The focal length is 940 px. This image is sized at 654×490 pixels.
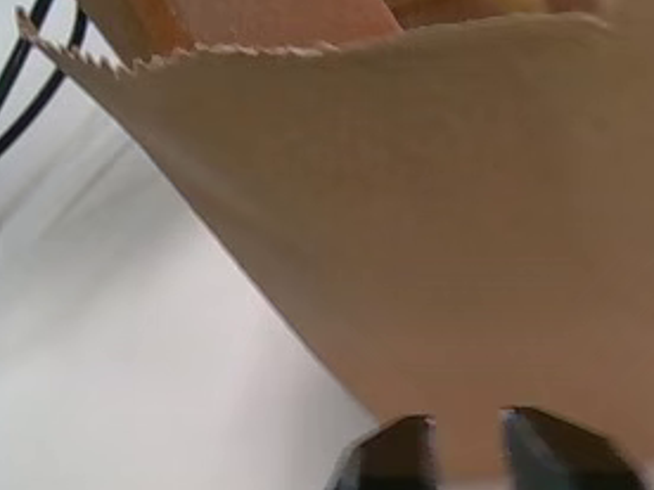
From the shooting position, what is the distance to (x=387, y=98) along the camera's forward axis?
0.316ft

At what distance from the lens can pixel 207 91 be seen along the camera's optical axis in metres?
0.10

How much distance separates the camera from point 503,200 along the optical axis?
10.8 centimetres

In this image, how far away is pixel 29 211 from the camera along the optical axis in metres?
0.35

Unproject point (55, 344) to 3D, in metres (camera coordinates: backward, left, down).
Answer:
(-0.287, 0.081, 0.030)

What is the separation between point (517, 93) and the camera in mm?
93

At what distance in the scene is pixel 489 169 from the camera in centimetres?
10.4

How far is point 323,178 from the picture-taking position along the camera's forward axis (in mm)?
113

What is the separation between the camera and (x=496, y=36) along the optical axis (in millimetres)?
85

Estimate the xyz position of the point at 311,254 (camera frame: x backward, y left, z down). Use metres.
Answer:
(-0.129, 0.002, 0.001)

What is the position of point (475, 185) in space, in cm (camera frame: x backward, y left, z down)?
(-10.6, -1.7, -0.7)

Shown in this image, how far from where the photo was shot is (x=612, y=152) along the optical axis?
0.10m
